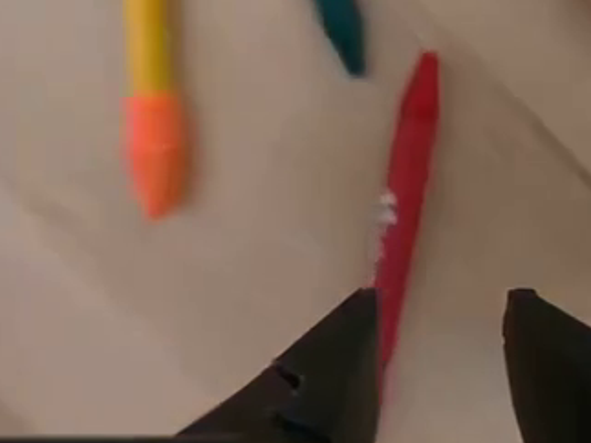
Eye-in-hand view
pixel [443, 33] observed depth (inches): 4
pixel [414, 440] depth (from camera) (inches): 5
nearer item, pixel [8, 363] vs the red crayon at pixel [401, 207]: red crayon at pixel [401, 207]
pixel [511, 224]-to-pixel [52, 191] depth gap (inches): 1
